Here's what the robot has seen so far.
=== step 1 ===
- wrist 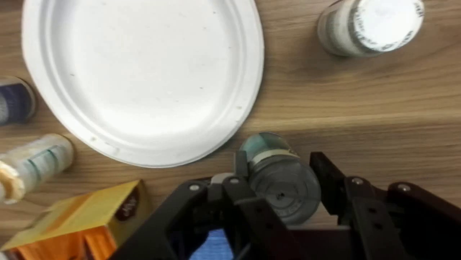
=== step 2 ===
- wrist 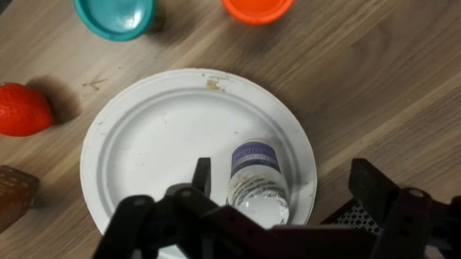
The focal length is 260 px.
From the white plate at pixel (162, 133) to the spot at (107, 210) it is 95 mm.
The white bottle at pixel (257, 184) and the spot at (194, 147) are 93 mm apart.
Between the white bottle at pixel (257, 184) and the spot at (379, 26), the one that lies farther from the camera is the spot at (379, 26).
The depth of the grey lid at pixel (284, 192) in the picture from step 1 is 146 mm.
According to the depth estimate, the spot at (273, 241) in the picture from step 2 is 78 mm from the camera.
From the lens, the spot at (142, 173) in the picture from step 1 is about 296 mm away.
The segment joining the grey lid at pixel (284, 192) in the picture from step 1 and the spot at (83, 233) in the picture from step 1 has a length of 189 mm.
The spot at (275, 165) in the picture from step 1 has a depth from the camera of 144 mm.
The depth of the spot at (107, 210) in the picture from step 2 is 257 mm.
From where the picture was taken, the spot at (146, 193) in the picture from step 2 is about 267 mm away.
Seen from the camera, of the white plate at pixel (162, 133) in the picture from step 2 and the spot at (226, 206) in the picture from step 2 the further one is the white plate at pixel (162, 133) in the picture from step 2.
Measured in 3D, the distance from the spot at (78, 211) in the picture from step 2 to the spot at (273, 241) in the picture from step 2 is 272 mm.
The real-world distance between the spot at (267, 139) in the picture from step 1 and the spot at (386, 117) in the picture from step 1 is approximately 147 mm.
